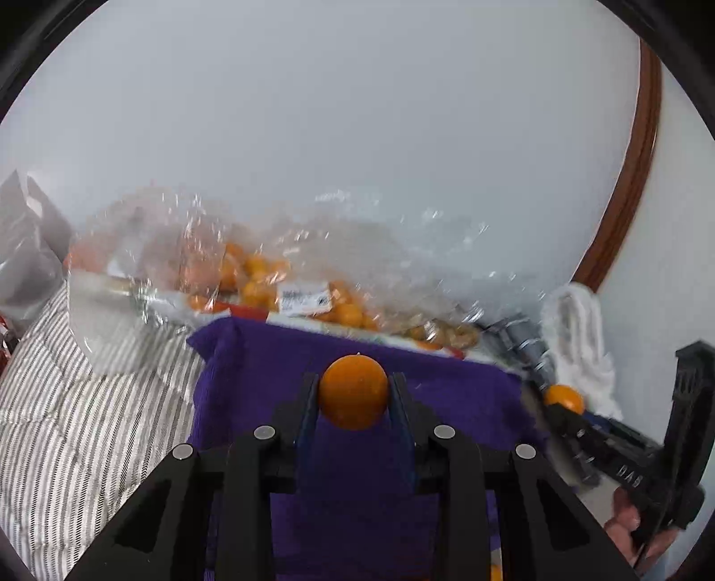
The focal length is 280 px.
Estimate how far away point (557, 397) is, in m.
0.170
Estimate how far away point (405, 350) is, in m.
0.277
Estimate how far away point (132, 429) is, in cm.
14.1
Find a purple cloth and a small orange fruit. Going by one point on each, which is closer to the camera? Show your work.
Purple cloth: pixel (277, 358), depth: about 23.3 cm
Small orange fruit: pixel (353, 392), depth: about 10.4 cm
Depths: 10.4 < 23.3
Closer to the camera: small orange fruit
